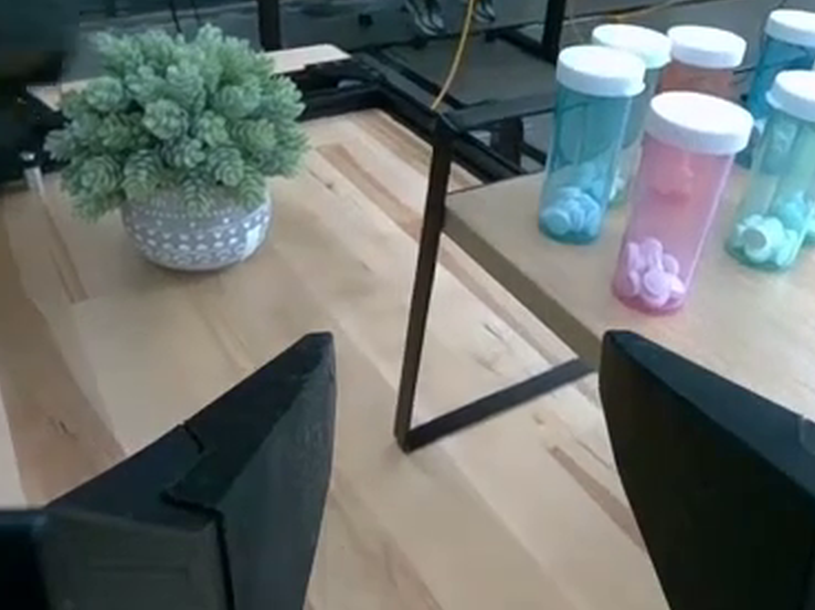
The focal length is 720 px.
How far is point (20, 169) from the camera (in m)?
0.525
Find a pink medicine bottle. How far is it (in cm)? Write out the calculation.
Position in the image: (710, 49)
Opposite edges: (672, 57), (736, 67)
Span in the image = √((736 − 672)² + (67 − 57)²) = 65 px
Actual span ≈ 2.1 cm
Distance from the camera = focal length × actual span ÷ span in the image = 720 × 2.1 ÷ 65 = 23.3 cm
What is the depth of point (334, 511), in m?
0.320
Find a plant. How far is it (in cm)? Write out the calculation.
Position in the image: (184, 122)
Opposite edges: (61, 128), (299, 112)
Span in the image = √((299 − 61)² + (128 − 112)²) = 239 px
Actual span ≈ 13.5 cm
Distance from the camera = focal length × actual span ÷ span in the image = 720 × 13.5 ÷ 239 = 40.7 cm
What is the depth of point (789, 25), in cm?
27.4
